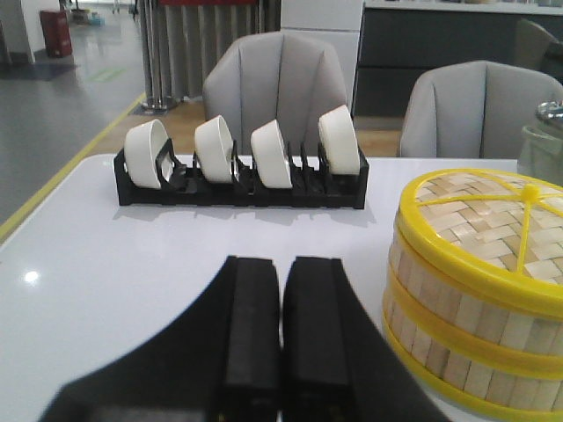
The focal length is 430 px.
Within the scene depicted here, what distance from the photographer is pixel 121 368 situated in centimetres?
6.9

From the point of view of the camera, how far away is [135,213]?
68.7 centimetres

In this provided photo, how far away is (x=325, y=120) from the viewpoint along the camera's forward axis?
711 mm

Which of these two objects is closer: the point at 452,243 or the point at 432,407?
the point at 432,407

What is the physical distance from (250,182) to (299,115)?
2.764ft

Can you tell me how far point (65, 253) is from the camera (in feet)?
1.913

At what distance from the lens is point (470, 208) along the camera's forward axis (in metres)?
0.400

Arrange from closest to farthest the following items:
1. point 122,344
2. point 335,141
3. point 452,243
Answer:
point 452,243, point 122,344, point 335,141

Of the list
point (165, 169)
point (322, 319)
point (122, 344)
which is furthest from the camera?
point (165, 169)

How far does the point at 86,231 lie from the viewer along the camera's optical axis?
63.2cm

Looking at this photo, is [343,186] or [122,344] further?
[343,186]

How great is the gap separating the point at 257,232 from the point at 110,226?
0.220m

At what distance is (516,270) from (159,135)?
57.8cm

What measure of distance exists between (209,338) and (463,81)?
115.7 cm

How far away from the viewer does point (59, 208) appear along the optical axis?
2.262ft

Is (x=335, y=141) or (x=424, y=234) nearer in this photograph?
(x=424, y=234)

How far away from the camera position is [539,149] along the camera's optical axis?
2.403 ft

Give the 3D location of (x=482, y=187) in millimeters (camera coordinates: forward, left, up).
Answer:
(432, -200, 4)

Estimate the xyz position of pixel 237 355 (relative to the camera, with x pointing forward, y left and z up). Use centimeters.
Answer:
(7.8, 0.8, -3.0)

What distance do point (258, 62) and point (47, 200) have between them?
3.289ft

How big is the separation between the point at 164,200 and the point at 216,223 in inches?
4.15

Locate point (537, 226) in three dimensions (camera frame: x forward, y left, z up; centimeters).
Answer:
(37.3, -21.9, -3.0)

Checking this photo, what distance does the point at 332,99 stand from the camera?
4.743ft
